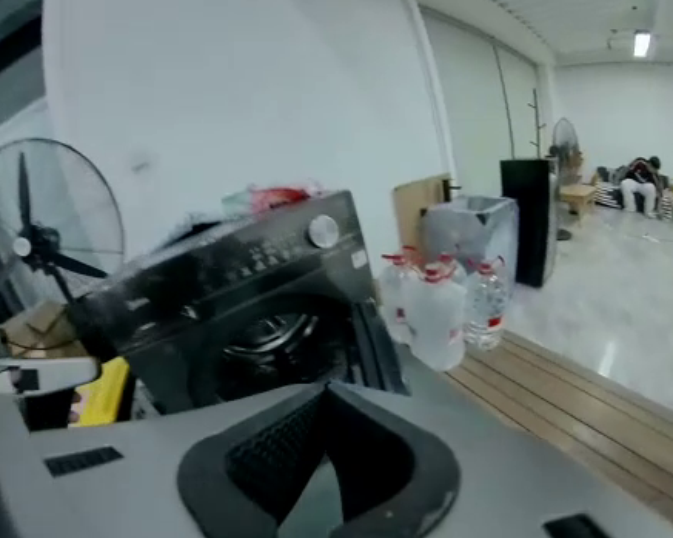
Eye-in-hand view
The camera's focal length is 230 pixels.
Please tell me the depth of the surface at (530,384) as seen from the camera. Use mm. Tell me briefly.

Roughly 851 millimetres.

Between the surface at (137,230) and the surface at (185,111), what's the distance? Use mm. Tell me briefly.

My estimate is 568 millimetres.

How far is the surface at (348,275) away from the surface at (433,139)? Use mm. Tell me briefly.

It's about 1498 millimetres.

